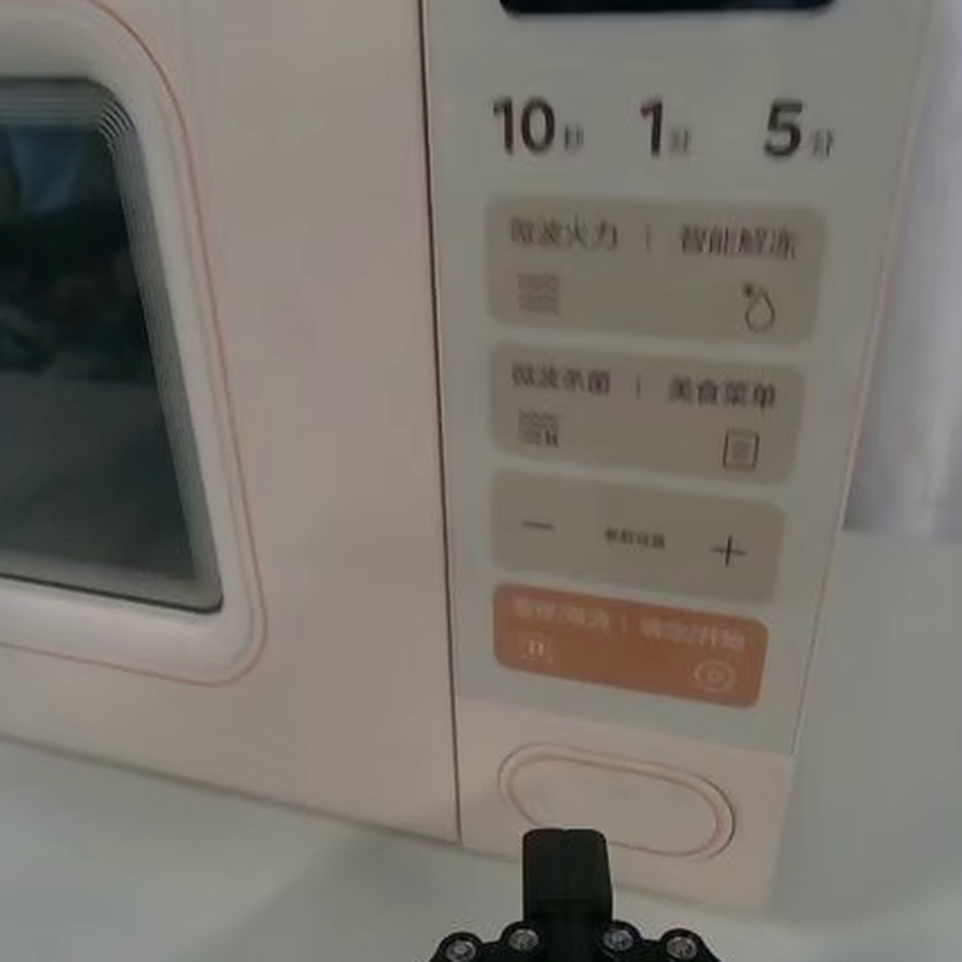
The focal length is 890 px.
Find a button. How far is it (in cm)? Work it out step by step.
Pixel: (647, 539)
Endpoints: (494, 520), (778, 556)
Apparent size = √((778 - 494)² + (556 - 520)²) = 286 px
Actual size ≈ 5.7 cm
Depth = focal length × actual size / apparent size = 890 × 5.7 / 286 = 17.7 cm
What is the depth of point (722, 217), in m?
0.143
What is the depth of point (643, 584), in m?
0.180
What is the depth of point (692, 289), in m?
0.150
